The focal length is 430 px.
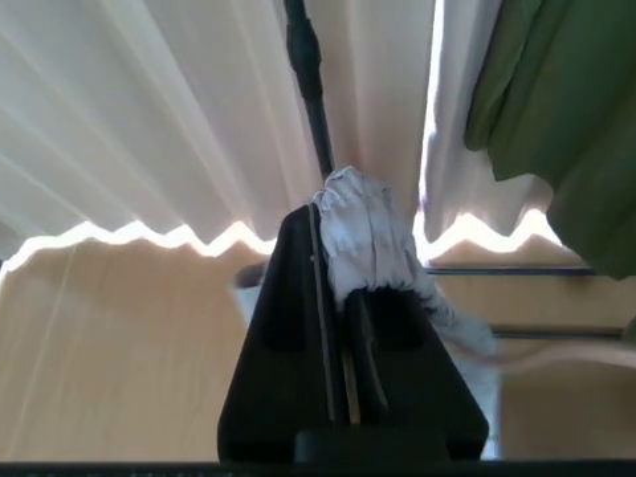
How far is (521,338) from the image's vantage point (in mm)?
1095

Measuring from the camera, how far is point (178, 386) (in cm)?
123.1

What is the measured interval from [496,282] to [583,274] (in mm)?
212

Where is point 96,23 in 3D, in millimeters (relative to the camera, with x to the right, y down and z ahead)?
(-364, -352, 681)

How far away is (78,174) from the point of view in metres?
1.054

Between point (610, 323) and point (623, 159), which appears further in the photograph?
point (610, 323)

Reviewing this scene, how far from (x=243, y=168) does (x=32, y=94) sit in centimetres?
43.6

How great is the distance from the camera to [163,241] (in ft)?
4.613

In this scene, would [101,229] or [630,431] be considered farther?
[101,229]

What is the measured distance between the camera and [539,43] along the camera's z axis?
0.564 m

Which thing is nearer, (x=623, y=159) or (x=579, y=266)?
(x=623, y=159)

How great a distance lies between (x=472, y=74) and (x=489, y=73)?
0.025 metres

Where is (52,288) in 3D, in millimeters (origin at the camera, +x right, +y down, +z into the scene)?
(-930, 174, 1442)

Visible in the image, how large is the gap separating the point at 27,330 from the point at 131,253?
0.441 metres

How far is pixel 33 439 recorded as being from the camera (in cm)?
125.6

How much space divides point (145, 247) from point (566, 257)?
126.2cm

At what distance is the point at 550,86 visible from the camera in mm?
579

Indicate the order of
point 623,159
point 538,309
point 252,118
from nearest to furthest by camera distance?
point 623,159
point 252,118
point 538,309

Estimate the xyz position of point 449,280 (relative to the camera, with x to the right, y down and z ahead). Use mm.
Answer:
(348, 114, 1182)

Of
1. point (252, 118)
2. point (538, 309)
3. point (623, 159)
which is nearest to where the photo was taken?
point (623, 159)

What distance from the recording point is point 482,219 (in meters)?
1.129

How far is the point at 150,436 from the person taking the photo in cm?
118.8

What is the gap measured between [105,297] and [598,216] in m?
1.358
